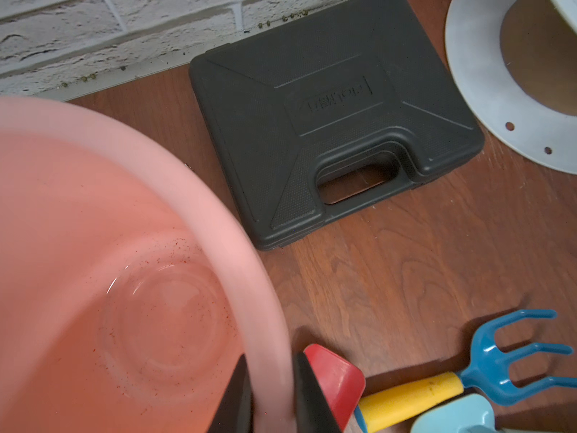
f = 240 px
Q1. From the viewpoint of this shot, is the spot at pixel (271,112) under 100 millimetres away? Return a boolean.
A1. False

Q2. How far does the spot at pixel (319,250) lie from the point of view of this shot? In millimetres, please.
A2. Approx. 269 millimetres.

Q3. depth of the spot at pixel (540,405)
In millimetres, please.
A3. Approx. 257 millimetres.

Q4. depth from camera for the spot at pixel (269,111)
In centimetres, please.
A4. Approx. 23.4 centimetres.

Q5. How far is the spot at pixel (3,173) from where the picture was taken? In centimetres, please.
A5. Approx. 8.6 centimetres.

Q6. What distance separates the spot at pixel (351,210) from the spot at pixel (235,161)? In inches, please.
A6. Approx. 4.8 inches.

